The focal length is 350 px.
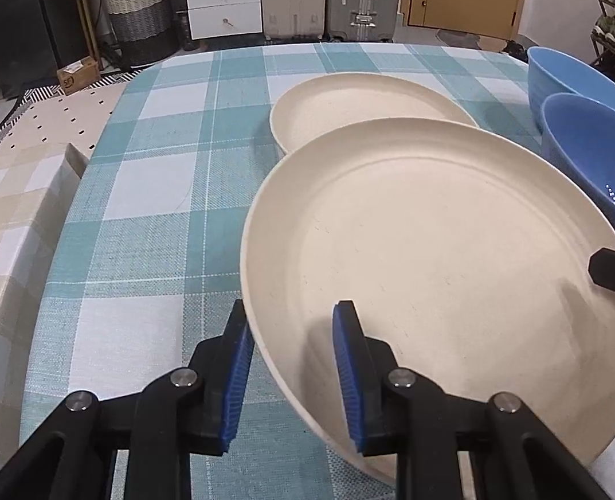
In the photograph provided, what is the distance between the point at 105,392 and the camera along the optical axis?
19.9cm

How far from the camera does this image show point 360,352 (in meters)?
0.089

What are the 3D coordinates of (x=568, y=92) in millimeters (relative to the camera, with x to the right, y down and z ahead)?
(305, -172, 291)

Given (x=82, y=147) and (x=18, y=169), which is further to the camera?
(x=82, y=147)

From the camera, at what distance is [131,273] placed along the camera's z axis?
0.857 ft

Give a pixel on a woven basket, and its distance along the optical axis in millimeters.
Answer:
(138, 11), 1468 millimeters

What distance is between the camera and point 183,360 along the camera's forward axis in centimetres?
22.0

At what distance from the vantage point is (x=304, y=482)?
6.90 inches

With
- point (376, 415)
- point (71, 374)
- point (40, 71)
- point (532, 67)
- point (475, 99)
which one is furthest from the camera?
point (40, 71)

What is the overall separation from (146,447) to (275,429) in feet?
0.520

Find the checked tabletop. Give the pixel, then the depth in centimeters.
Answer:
[167, 180], 32.9 centimeters

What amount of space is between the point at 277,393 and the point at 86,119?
1733 mm

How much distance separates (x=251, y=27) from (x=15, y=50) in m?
1.581

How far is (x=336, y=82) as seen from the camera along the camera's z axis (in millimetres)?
411

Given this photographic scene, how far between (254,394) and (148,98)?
0.431 m

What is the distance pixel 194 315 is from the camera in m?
0.242

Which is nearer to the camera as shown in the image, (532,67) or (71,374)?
(71,374)

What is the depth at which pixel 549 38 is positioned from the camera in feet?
6.671

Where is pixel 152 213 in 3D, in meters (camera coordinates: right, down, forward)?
(-0.142, -0.032, 0.301)
